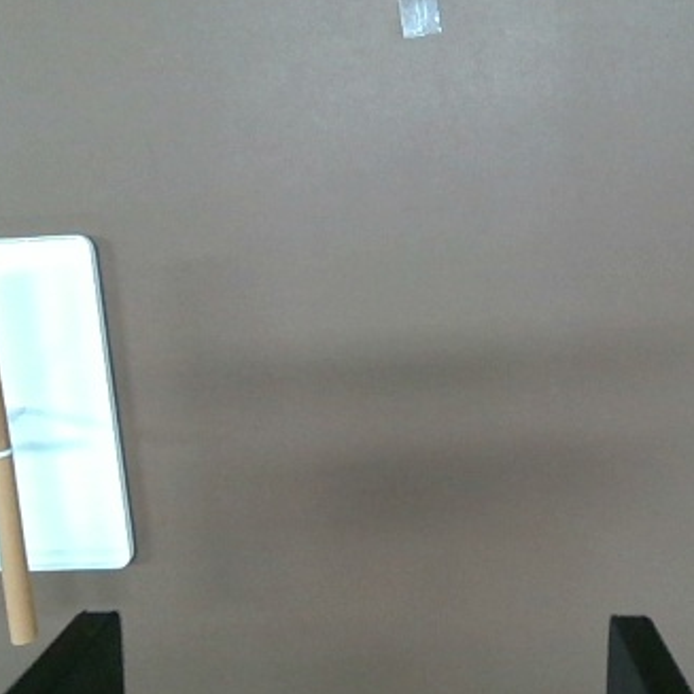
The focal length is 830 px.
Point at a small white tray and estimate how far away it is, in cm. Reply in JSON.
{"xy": [43, 285], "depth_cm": 55.4}
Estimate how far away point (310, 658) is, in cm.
60.2
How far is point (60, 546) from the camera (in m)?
0.587
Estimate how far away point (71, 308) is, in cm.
55.6
